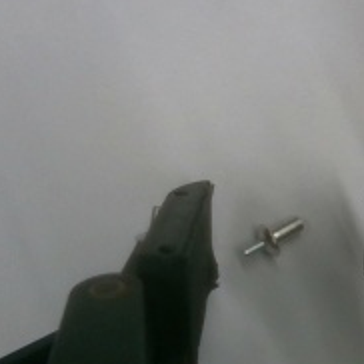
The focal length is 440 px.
**Question:** What's the depth to the spot at x=7, y=41 in cm? Return JSON.
**Answer:** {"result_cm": 12.9}

**Question:** Given 6.8 cm, is the spot at x=251, y=196 nearer the camera than that? Return JSON.
**Answer:** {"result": false}

**Question:** Along the viewing direction, how far away is the tiny screw at x=277, y=235 in cm? Return JSON.
**Answer:** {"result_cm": 11.4}

**Question:** Is the spot at x=252, y=316 at less than 9 cm from the camera? Return JSON.
**Answer:** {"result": false}

**Question:** What depth does the camera see the spot at x=363, y=282 at in cm? Return JSON.
**Answer:** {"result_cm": 11.0}

